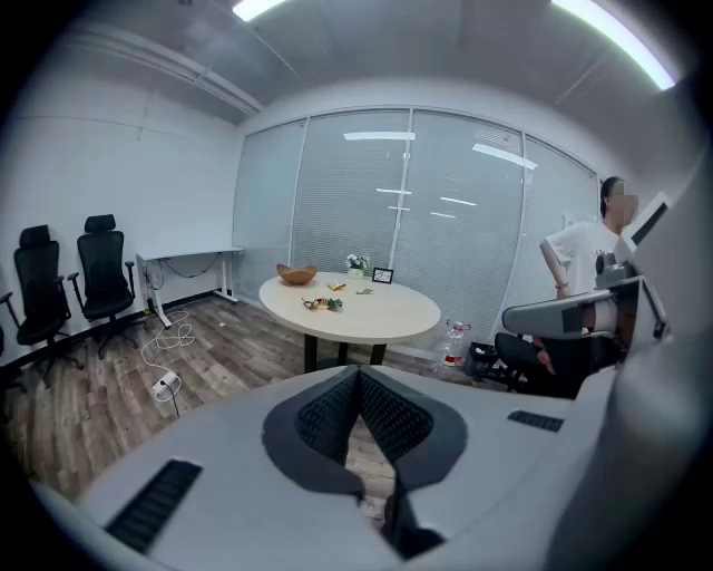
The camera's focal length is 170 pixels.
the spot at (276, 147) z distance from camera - 157 centimeters.
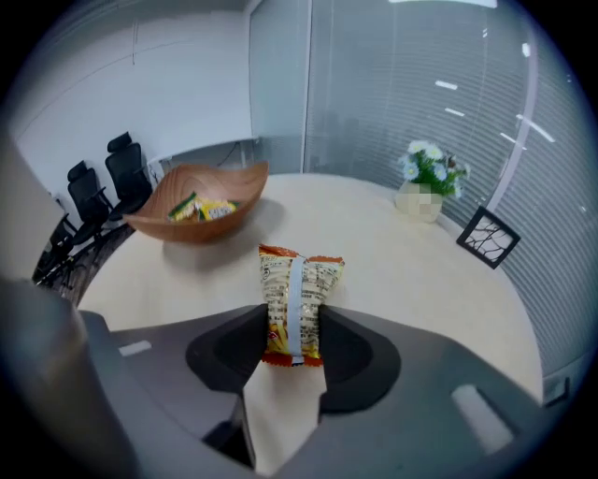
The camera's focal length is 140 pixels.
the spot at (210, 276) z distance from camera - 17 centimeters.
